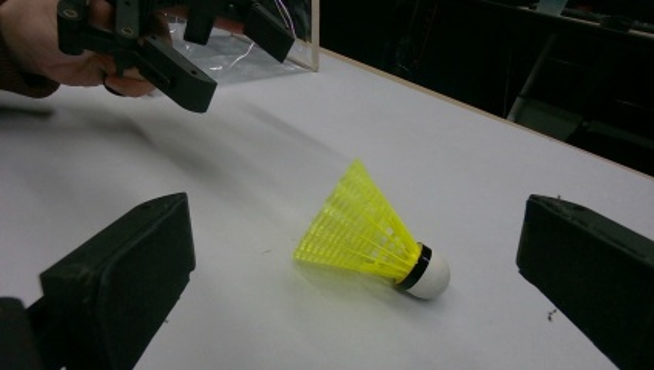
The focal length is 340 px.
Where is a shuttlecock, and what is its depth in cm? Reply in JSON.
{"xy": [357, 239], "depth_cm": 17.1}
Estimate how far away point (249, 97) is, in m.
0.375
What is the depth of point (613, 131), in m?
1.104
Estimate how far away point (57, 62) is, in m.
0.230
